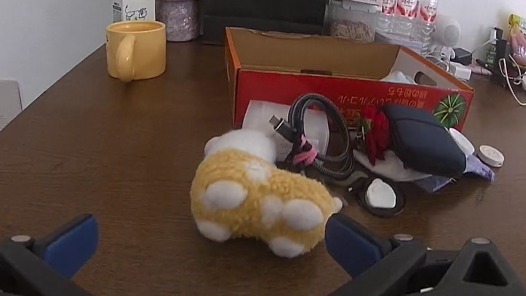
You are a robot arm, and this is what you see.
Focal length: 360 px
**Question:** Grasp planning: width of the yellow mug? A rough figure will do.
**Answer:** About 9 cm, judging by the image.

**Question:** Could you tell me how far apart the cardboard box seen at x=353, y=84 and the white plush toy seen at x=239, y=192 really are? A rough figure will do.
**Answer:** Best guess: 23 cm.

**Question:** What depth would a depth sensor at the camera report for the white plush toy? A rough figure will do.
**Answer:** 22 cm.

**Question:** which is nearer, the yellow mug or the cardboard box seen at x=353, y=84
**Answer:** The cardboard box is nearer the lens.

